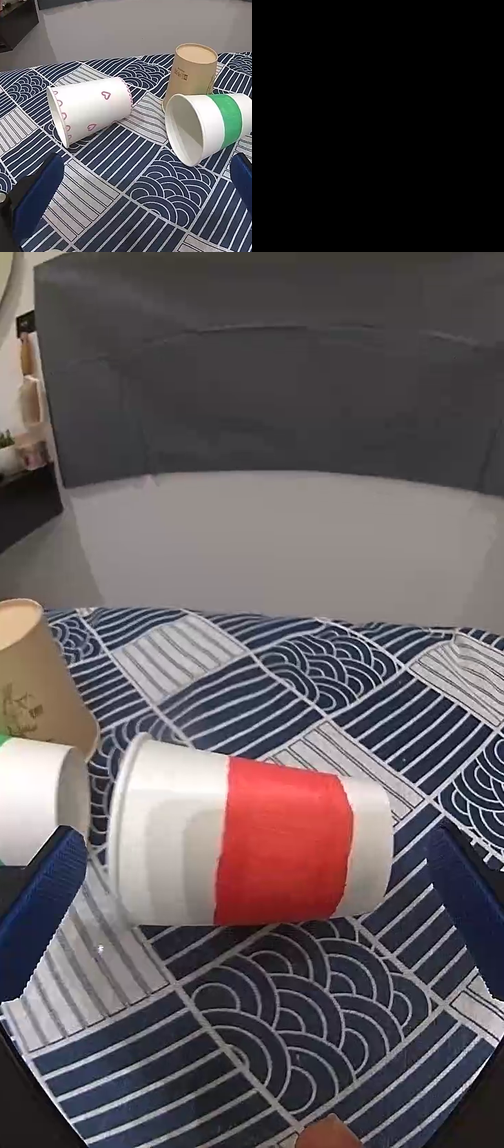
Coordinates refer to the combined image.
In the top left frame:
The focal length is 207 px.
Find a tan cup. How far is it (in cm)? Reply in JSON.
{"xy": [192, 75], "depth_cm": 22.5}
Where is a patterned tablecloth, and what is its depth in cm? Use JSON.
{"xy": [113, 200], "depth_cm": 18.3}
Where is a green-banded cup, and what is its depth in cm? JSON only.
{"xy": [209, 125], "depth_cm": 17.9}
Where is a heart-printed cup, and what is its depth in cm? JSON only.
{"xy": [89, 110], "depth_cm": 21.3}
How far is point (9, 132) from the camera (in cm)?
24.6
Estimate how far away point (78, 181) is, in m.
0.199
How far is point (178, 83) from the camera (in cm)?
24.0
